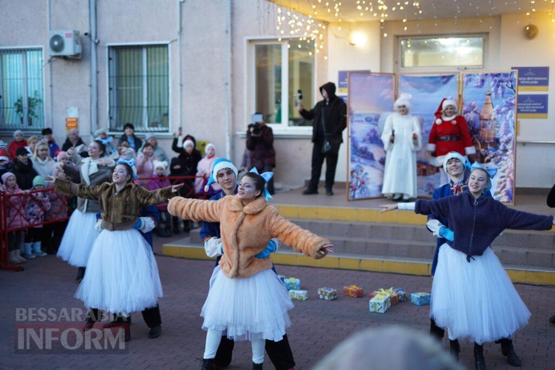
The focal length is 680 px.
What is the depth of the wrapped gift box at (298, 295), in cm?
851.6
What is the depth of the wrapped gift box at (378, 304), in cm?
794.1
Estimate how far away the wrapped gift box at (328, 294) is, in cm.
850.0
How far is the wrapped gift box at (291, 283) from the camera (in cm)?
890.6
